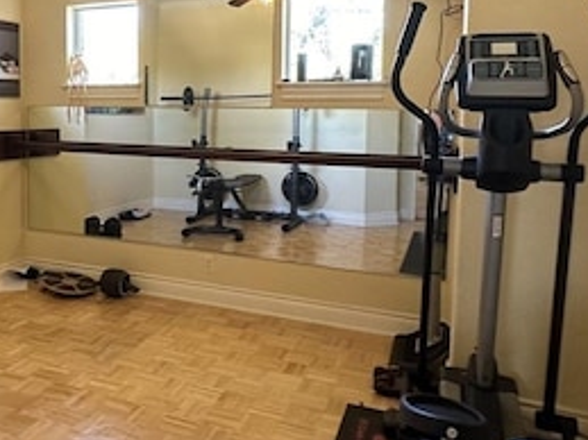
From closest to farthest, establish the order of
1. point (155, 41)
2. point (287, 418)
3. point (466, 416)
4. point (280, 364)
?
point (466, 416), point (287, 418), point (280, 364), point (155, 41)

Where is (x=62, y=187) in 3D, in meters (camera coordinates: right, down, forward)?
(-1.82, -0.25, 4.29)

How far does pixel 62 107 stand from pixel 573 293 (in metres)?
3.34

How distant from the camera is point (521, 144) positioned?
6.93 feet

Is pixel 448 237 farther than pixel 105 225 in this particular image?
No

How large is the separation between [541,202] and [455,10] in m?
1.25

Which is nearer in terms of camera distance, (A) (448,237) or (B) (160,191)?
(A) (448,237)

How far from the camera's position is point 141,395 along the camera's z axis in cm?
268

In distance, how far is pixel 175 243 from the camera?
162 inches

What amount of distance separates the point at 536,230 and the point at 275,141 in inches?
84.9

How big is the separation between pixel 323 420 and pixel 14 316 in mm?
2011

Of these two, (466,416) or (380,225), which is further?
(380,225)

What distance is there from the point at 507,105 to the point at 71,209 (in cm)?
330

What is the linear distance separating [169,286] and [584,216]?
2487mm

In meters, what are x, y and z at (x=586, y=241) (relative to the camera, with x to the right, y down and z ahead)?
(1.08, 0.06, 2.62)

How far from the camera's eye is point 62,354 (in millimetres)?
2999

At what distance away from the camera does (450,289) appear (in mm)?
3078

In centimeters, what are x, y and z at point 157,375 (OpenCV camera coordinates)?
(-70, 75, 288)

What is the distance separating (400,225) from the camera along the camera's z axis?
4251 millimetres

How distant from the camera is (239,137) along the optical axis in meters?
4.54

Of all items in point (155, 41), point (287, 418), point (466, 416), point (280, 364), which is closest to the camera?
point (466, 416)

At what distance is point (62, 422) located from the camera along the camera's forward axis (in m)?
2.38

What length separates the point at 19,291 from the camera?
3910 millimetres
